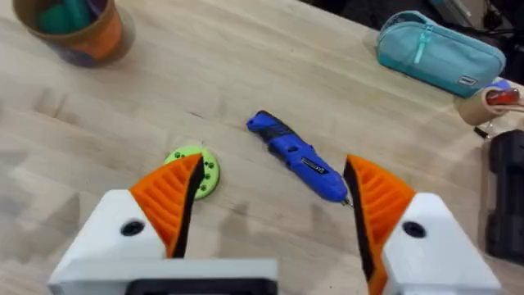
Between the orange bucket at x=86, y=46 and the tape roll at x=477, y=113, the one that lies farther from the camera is the tape roll.
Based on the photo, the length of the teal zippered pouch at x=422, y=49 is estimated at 23.5 cm.
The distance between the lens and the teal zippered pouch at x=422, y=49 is 55.3 cm.
